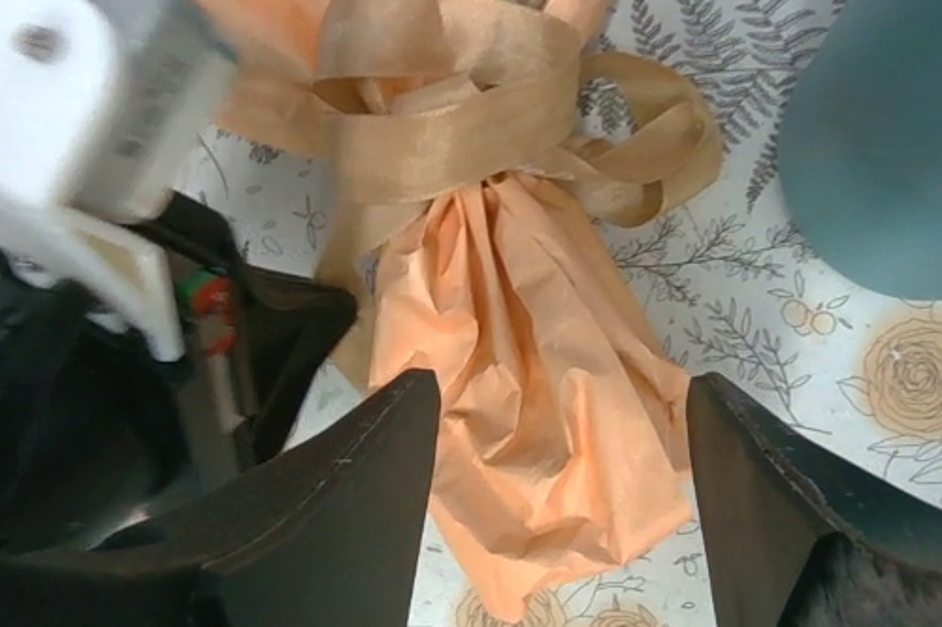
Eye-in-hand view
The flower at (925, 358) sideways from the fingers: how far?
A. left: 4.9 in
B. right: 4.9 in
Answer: B
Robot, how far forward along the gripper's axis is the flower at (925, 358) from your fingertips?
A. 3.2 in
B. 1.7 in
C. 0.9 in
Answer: A
